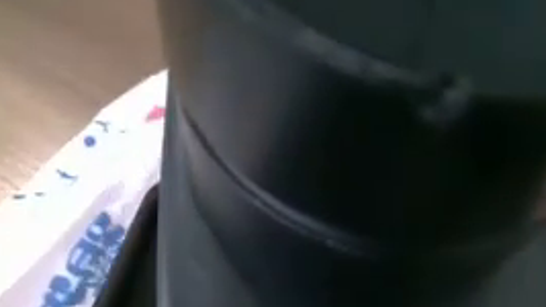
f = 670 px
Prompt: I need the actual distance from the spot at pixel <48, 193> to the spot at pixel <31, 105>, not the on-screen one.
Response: 8.6 in

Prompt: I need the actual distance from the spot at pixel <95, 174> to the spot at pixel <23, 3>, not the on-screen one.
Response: 13.9 in

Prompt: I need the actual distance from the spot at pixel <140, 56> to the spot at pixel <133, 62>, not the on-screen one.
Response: 0.3 in

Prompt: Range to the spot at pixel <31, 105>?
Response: 19.5 in

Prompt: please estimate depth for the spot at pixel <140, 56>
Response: 20.2 in

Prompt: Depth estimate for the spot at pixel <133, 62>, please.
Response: 20.0 in

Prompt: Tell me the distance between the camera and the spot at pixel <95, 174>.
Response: 11.8 in

